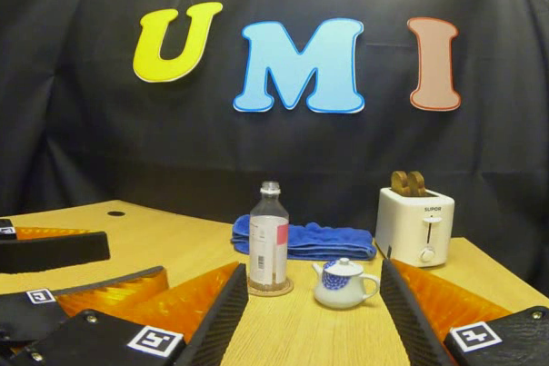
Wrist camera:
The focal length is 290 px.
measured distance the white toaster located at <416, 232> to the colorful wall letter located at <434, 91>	45.1 centimetres
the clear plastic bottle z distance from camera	41.3 centimetres
